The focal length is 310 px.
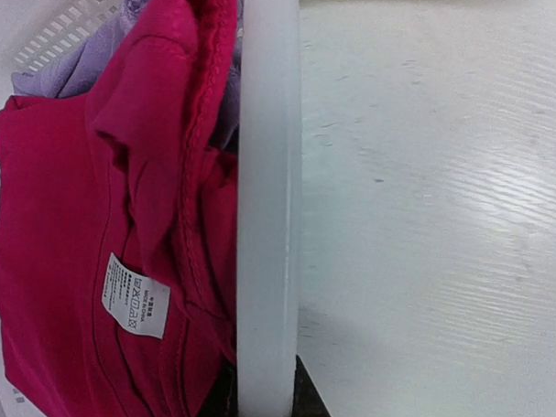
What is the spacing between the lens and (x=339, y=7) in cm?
15.6

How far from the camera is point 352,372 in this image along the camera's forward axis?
0.157m

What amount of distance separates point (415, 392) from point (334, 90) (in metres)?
0.173

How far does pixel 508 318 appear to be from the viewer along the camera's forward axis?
12.5 cm

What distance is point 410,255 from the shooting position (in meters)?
0.147

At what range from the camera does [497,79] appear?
125 mm

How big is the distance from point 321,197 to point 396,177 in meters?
0.041

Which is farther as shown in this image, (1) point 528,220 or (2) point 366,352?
(2) point 366,352

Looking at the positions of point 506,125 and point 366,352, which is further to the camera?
point 366,352

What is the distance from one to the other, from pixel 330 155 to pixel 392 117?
1.52 inches

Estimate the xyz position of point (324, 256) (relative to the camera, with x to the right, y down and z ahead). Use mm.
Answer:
(25, 25, 164)

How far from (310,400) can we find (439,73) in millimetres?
156

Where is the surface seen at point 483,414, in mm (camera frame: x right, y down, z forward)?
(119, 118, 126)

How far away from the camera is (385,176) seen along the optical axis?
15.1cm

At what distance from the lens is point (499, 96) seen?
0.126 m

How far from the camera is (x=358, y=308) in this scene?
0.157 metres
